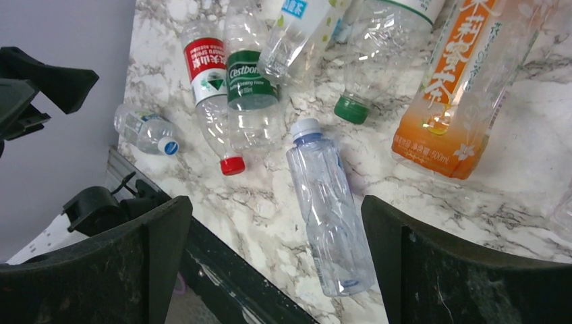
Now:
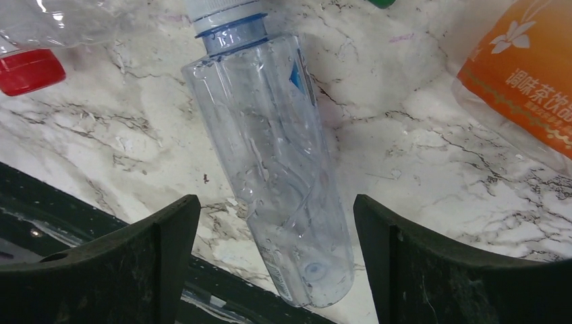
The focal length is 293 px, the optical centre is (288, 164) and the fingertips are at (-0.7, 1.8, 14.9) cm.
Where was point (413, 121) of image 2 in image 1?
[400, 181]
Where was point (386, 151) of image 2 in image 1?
[390, 201]
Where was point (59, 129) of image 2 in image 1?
[233, 202]
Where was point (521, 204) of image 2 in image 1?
[485, 234]
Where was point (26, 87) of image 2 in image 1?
[230, 169]
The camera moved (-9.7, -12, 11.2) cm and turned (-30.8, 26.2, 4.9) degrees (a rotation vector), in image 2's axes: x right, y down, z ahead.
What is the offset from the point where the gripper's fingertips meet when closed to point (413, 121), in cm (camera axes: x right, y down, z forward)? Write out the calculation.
Same point in image 1: (400, 181)
Lens distortion: small
Corrected for the turn = (400, 181) rotated by (30.8, -26.2, -4.9) degrees = (256, 9)
Disparity in x = 256 − 413 = -157 px
Pixels from centre = 256 − 288 = -32 px
Depth = (focal length × move right − pixels from centre × move ahead) / disparity = (293 × (-9.7) − (-32) × 11.2) / (-157) = (-2842.1 − (-358.4)) / (-157) = -2483.7 / (-157) = 15.8 cm
Right of the camera = (x − centre x) × depth / focal length = (413 − 288) × 15.8 / 293 = 6.7 cm
Down from the camera = (y − centre y) × depth / focal length = (121 − 164) × 15.8 / 293 = -2.3 cm
Offset = (right, down, depth) − fingertips = (6.7, -2.3, 15.8) − (-0.7, 1.8, 14.9) = (7.4, -4.1, 0.9) cm
Between the fingers? no
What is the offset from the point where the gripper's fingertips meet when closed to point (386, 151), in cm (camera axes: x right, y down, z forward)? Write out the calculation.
Same point in image 1: (390, 201)
Lens distortion: small
Corrected for the turn = (390, 201) rotated by (30.8, -26.2, -4.9) degrees = (247, 32)
Disparity in x = 247 − 386 = -139 px
Pixels from centre = 247 − 288 = -41 px
Depth = (focal length × move right − pixels from centre × move ahead) / disparity = (293 × (-9.7) − (-41) × 11.2) / (-139) = (-2842.1 − (-459.2)) / (-139) = -2382.9 / (-139) = 17.1 cm
Right of the camera = (x − centre x) × depth / focal length = (386 − 288) × 17.1 / 293 = 5.7 cm
Down from the camera = (y − centre y) × depth / focal length = (151 − 164) × 17.1 / 293 = -0.8 cm
Offset = (right, down, depth) − fingertips = (5.7, -0.8, 17.1) − (-0.7, 1.8, 14.9) = (6.4, -2.6, 2.2) cm
Between the fingers? no
